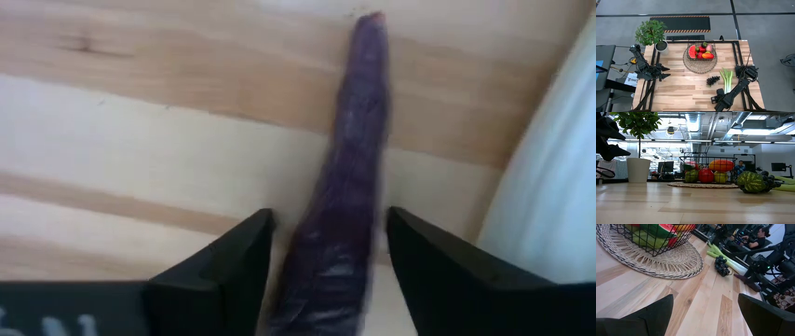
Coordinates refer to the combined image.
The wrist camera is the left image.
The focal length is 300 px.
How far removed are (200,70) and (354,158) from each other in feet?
0.176

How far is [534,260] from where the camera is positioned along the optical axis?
87mm

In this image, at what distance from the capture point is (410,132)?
9.1cm

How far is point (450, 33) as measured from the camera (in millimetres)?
85

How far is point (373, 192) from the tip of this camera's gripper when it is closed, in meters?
0.023

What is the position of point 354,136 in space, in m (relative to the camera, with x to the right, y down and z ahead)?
(0.016, -0.010, 0.089)

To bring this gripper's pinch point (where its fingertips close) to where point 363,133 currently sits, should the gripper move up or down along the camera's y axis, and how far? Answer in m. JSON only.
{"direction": "up", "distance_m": 0.029}

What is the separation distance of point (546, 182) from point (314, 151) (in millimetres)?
67

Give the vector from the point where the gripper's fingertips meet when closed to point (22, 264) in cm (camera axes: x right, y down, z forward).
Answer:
(-11.2, 1.6, 0.0)

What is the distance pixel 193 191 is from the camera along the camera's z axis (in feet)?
0.326

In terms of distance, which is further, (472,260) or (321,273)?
(321,273)

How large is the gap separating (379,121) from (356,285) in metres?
0.053

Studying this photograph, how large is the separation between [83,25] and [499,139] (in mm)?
130

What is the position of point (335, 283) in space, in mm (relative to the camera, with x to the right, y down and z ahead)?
(11, 37, 98)

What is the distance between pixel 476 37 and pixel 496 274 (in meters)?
0.064

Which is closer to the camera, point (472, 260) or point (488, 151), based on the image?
point (472, 260)

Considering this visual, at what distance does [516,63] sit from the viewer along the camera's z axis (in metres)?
0.085

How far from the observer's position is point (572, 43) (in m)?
0.084

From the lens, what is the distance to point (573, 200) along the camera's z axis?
0.278 feet

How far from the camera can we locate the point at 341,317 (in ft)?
0.330

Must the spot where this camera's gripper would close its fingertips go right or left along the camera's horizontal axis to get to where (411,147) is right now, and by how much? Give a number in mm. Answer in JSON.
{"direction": "right", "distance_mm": 23}

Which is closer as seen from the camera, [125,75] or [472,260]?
[472,260]

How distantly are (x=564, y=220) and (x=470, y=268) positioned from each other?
0.154 ft

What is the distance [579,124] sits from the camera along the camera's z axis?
0.083m

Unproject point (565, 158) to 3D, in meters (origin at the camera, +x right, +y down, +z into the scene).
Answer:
(0.073, -0.003, 0.082)
